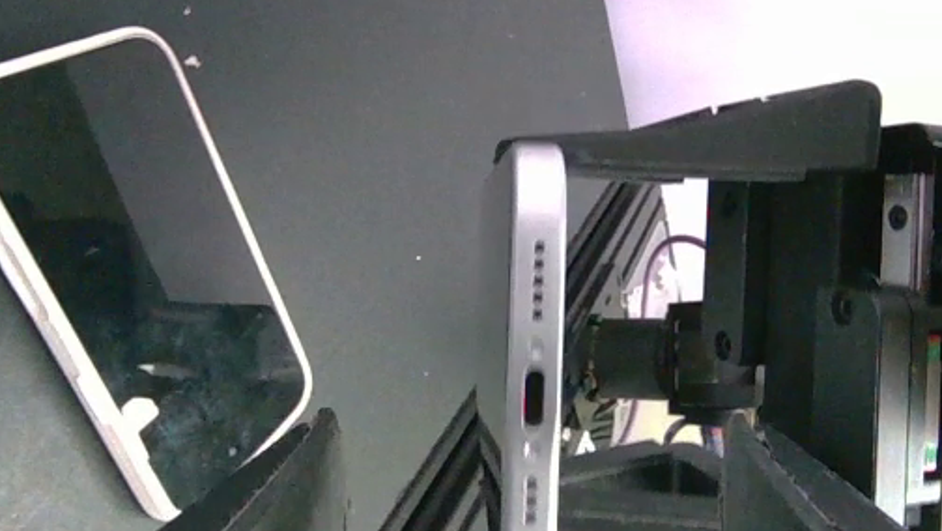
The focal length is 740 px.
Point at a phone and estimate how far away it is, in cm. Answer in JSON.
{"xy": [75, 148], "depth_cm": 20.8}
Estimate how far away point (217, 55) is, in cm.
27.0
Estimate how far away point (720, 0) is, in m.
0.733
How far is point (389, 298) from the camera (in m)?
0.360
